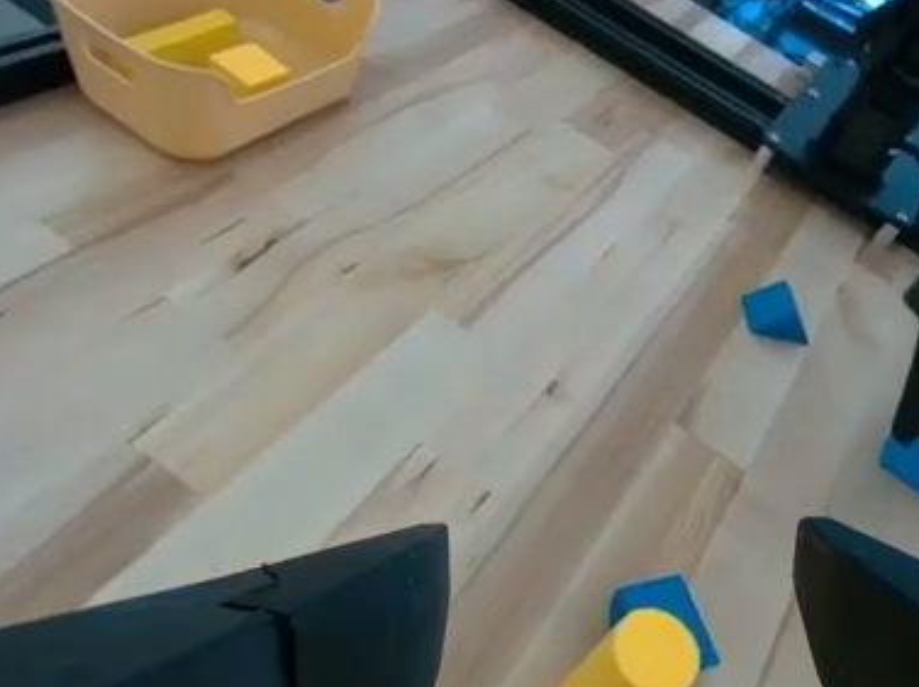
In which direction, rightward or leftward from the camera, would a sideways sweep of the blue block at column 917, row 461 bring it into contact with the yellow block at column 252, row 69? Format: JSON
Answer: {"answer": "leftward"}
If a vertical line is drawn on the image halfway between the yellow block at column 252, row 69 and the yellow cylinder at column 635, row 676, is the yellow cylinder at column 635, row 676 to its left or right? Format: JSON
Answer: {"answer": "right"}
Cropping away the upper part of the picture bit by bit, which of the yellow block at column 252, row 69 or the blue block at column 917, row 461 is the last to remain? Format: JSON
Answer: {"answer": "the blue block"}
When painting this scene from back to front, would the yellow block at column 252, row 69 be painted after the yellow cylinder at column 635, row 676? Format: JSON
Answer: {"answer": "no"}
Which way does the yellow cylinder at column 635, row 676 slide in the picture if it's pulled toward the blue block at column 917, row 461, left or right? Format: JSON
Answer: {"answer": "right"}
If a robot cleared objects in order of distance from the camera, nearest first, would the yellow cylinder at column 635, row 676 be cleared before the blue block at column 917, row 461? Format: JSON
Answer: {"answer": "yes"}
